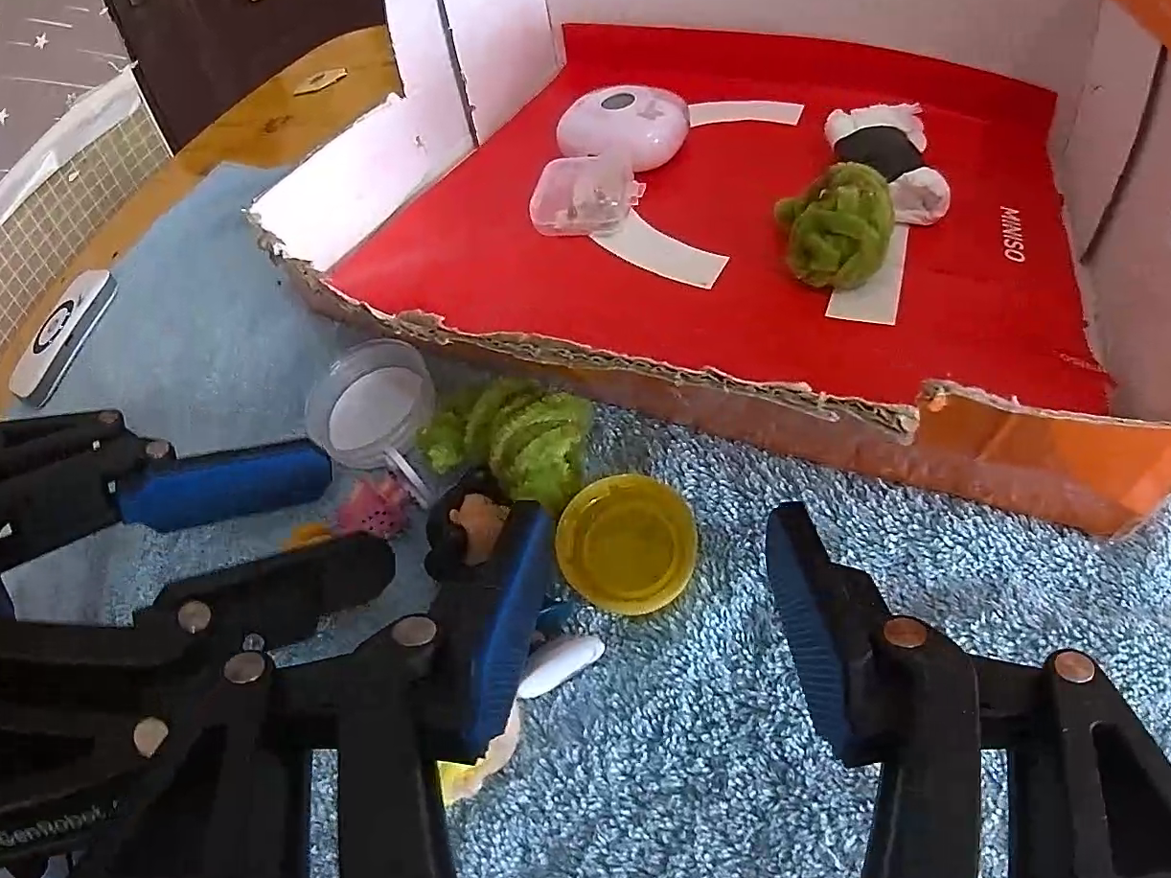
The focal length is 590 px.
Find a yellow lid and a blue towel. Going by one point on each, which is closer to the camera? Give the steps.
Yellow lid: at (630, 532), depth ≈ 12.7 cm
Blue towel: at (667, 839), depth ≈ 9.1 cm
Comparison: 9.1 < 12.7
Answer: blue towel
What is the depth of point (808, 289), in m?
0.174
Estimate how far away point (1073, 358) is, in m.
0.139
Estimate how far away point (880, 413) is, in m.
0.085
